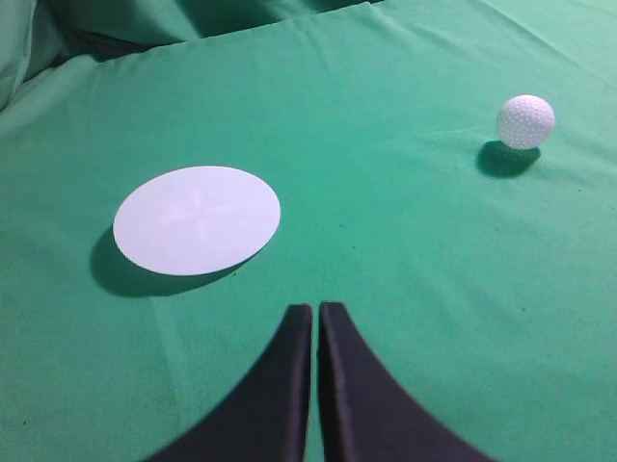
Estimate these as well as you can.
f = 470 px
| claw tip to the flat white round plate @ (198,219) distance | 244 mm. |
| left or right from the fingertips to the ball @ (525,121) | Right. |
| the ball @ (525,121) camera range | 348 mm. |
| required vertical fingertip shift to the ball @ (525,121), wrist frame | Up by 11 mm. |
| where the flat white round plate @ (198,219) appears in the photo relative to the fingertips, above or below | Above. |
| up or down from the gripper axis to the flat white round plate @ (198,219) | Down. |
